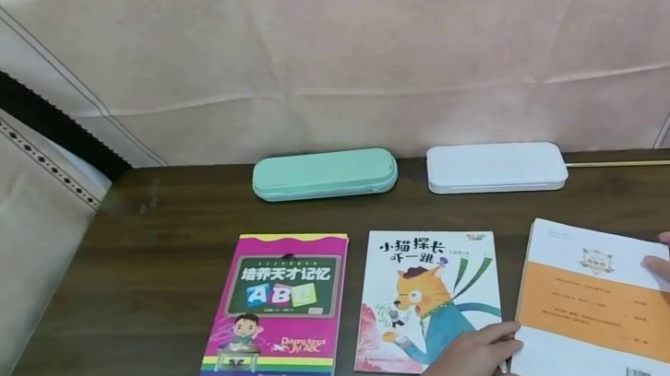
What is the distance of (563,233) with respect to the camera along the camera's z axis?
1.850 feet

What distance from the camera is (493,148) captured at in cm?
66.4

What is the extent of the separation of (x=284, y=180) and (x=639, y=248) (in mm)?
500

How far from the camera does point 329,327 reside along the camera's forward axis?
0.534 metres

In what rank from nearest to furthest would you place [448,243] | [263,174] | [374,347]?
[374,347] < [448,243] < [263,174]

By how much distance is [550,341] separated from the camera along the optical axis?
0.475 metres

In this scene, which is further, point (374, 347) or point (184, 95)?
point (184, 95)

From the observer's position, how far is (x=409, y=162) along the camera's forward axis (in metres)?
0.698

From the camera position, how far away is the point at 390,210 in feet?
2.125

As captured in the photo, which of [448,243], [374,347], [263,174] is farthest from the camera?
[263,174]

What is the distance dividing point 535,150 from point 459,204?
157 mm

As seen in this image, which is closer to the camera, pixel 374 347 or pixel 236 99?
pixel 374 347

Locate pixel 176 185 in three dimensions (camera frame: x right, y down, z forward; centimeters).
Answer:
(-26.2, -0.5, 76.0)

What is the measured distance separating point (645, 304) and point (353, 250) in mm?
369

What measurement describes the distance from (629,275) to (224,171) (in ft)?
2.057

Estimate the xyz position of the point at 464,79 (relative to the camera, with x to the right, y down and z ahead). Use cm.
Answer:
(16.8, -15.7, 55.7)

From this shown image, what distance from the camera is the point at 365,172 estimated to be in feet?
2.141

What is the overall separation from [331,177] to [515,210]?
27.5 centimetres

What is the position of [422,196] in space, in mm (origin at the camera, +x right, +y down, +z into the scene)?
(132, 14, 655)

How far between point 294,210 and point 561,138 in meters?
0.431

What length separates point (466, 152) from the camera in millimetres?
667

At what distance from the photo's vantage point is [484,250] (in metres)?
0.571
